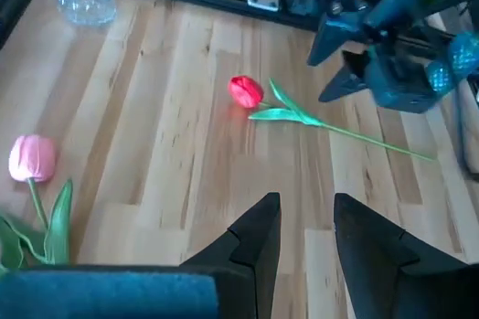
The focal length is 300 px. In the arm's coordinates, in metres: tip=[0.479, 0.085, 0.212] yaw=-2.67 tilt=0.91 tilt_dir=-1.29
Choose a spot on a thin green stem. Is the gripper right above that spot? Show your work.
Thin green stem: at (38, 206)
Going straight down, the gripper lands at: (242, 286)
Offset right in the image ≈ -0.192 m
Offset up in the image ≈ 0.057 m
Image right, in the arm's axes = (cos(yaw), sin(yaw)) = (cos(-2.67), sin(-2.67)) = (-0.891, -0.454)
Image up, in the arm's axes = (-sin(yaw), cos(yaw)) = (0.454, -0.891)
Move = offset right * image right + offset up * image up = -0.192 * (-0.891, -0.454) + 0.057 * (0.454, -0.891) = (0.197, 0.036) m
New position = tip + move = (0.479, 0.085) + (0.197, 0.036) = (0.676, 0.121) m
Length of the move = sqrt(0.197^2 + 0.036^2) = 0.200 m
Lined up (within 0.02 m)? 0.200 >= 0.02, so no
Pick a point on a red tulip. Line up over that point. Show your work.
Red tulip: at (246, 90)
Going straight down, the gripper lands at: (242, 286)
Offset right in the image ≈ -0.016 m
Offset up in the image ≈ 0.222 m
Image right, in the arm's axes = (cos(yaw), sin(yaw)) = (cos(-2.67), sin(-2.67)) = (-0.891, -0.454)
Image up, in the arm's axes = (-sin(yaw), cos(yaw)) = (0.454, -0.891)
Move = offset right * image right + offset up * image up = -0.016 * (-0.891, -0.454) + 0.222 * (0.454, -0.891) = (0.115, -0.191) m
New position = tip + move = (0.479, 0.085) + (0.115, -0.191) = (0.594, -0.106) m
Length of the move = sqrt(0.115^2 + (-0.191)^2) = 0.223 m
Lined up to begin with (within 0.02 m)? 0.223 >= 0.02, so no
